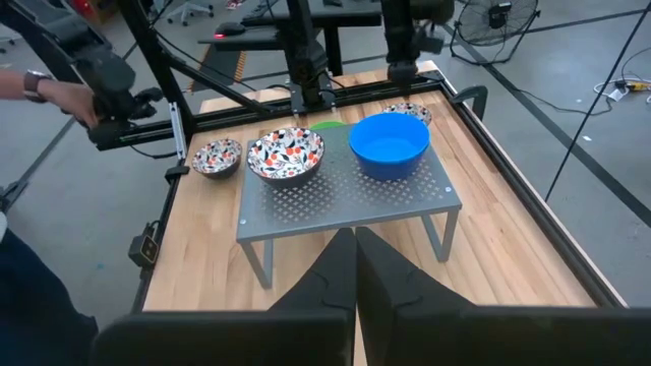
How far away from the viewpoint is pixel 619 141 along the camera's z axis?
187.6 cm

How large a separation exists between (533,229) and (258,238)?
48.0cm

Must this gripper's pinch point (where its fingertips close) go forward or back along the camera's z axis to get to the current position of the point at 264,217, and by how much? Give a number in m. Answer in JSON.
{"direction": "forward", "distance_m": 0.376}

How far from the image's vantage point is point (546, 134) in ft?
6.462

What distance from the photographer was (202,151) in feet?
2.635

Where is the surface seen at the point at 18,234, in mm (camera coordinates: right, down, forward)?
(-1796, 291, 1933)

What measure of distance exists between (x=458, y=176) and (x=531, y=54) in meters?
2.623

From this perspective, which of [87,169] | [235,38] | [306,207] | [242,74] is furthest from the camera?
[242,74]

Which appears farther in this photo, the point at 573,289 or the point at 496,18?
the point at 496,18

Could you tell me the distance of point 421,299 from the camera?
0.062 meters

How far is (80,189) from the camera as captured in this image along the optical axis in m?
2.156

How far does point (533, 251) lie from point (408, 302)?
0.603 m

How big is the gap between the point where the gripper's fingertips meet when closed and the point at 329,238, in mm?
527

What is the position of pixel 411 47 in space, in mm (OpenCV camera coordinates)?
(177, -276, 657)

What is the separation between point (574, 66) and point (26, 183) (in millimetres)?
4056

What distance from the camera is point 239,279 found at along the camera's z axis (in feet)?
1.938

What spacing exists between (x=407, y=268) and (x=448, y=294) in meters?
0.012

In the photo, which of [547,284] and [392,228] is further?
[392,228]

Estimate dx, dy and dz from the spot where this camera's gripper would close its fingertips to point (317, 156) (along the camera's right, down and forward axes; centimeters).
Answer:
(-1.8, -6.3, 39.7)

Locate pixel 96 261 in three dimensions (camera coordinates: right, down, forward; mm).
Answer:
(-1185, 401, 1711)

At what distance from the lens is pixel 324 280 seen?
69mm

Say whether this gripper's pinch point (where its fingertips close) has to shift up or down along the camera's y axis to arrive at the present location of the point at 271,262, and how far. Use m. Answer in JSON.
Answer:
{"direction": "down", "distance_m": 0.124}

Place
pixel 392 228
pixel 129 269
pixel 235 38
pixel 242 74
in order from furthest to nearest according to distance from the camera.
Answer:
1. pixel 242 74
2. pixel 129 269
3. pixel 235 38
4. pixel 392 228

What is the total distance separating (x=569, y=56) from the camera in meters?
2.551

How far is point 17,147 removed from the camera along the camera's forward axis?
103.04 inches

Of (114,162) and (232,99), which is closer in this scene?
(232,99)

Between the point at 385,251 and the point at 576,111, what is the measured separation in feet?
8.562
